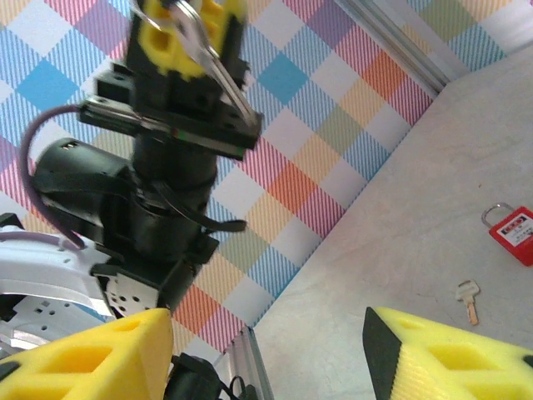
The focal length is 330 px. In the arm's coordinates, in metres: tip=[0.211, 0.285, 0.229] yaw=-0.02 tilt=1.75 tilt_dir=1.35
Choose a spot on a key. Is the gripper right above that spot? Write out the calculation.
Key: at (469, 300)
Spot straight below the gripper: below the image
Error right in the image ~ 0.055 m
Error up in the image ~ 0.204 m
Image right, in the arm's axes = (cos(yaw), sin(yaw)) = (cos(-0.02), sin(-0.02)) = (1.000, -0.020)
Image up, in the arm's axes = (-sin(yaw), cos(yaw)) = (0.020, 1.000)
Move = error right * image right + error up * image up = 0.055 * (1.000, -0.020) + 0.204 * (0.020, 1.000) = (0.059, 0.203) m
Goal = tip + move = (0.211, 0.285) + (0.059, 0.203) = (0.270, 0.488) m
Length of the move = sqrt(0.059**2 + 0.203**2) = 0.211 m
Lined up (within 0.02 m)? 0.211 >= 0.02, so no
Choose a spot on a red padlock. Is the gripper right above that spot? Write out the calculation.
Red padlock: at (512, 233)
Spot straight below the gripper: below the image
Error right in the image ~ 0.125 m
Error up in the image ~ 0.205 m
Image right, in the arm's axes = (cos(yaw), sin(yaw)) = (cos(-0.02), sin(-0.02)) = (1.000, -0.020)
Image up, in the arm's axes = (-sin(yaw), cos(yaw)) = (0.020, 1.000)
Move = error right * image right + error up * image up = 0.125 * (1.000, -0.020) + 0.205 * (0.020, 1.000) = (0.129, 0.202) m
Goal = tip + move = (0.211, 0.285) + (0.129, 0.202) = (0.340, 0.487) m
Length of the move = sqrt(0.129**2 + 0.202**2) = 0.240 m
Lined up (within 0.02 m)? 0.240 >= 0.02, so no
